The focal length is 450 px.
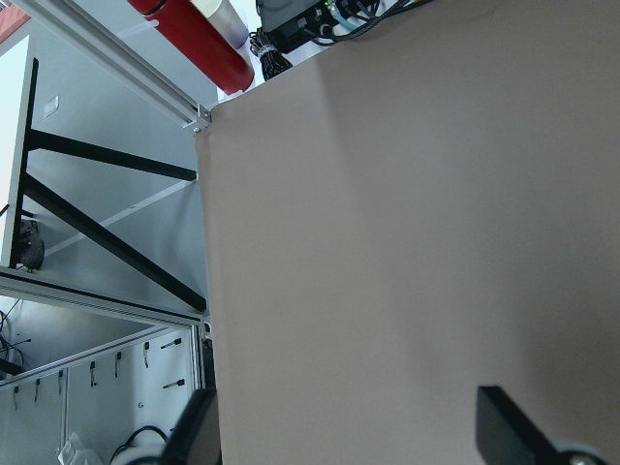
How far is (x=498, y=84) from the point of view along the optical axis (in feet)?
1.60

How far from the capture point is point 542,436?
0.11m

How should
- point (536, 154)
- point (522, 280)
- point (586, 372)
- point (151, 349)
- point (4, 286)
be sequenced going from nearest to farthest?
point (586, 372) < point (522, 280) < point (536, 154) < point (4, 286) < point (151, 349)

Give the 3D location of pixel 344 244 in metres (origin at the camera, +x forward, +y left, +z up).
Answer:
(0.514, -0.039, -0.011)

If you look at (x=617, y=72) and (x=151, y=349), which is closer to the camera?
(x=617, y=72)

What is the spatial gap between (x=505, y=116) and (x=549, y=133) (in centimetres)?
4.8

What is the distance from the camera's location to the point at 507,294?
1.358 ft

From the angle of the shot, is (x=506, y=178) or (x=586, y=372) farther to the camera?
(x=506, y=178)

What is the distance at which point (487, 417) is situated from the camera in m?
0.13

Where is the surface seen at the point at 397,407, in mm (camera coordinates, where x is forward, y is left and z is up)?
(424, -82, -162)

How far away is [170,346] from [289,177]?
1.20m

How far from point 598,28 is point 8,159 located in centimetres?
120.6

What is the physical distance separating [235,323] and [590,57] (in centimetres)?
47.7

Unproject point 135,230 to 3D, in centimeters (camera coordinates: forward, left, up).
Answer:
(201.1, 78.2, 2.2)

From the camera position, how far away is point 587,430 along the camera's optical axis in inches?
13.75

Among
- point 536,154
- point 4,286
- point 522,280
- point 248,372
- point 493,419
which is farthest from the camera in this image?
point 4,286

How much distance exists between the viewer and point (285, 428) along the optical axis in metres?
0.47

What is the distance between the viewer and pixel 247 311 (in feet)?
1.78

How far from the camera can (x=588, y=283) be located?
1.267ft

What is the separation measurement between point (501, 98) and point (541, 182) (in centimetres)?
10.7

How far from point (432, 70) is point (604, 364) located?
353 mm

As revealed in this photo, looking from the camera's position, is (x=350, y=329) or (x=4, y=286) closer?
(x=350, y=329)

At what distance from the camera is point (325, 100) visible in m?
0.59
